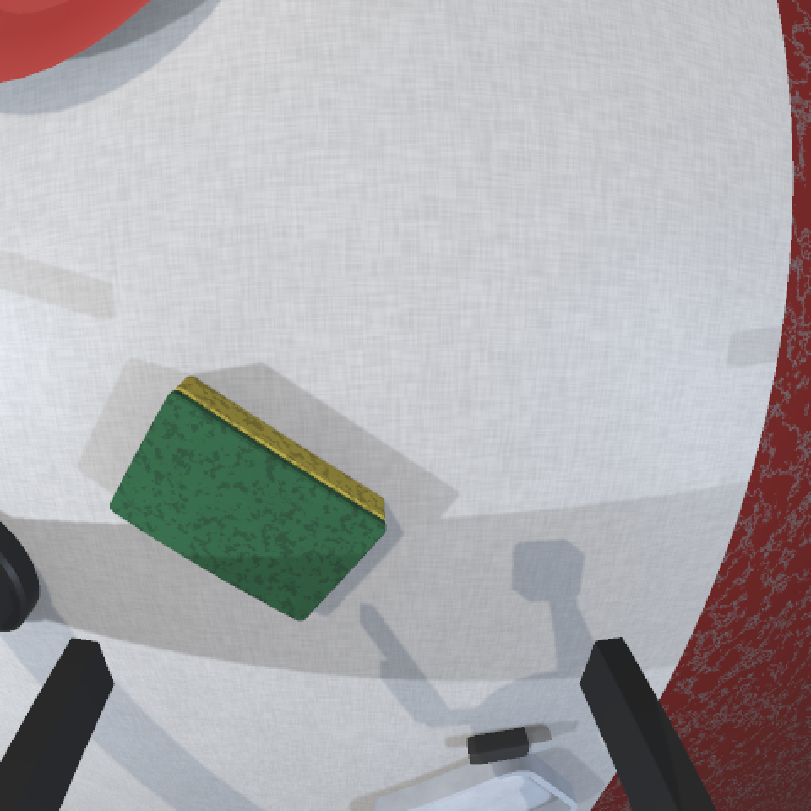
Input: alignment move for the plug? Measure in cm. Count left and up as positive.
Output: (-11, -23)
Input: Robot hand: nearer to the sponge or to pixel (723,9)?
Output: sponge
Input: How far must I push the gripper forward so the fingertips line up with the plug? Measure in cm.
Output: 13
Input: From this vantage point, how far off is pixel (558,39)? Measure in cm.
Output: 17
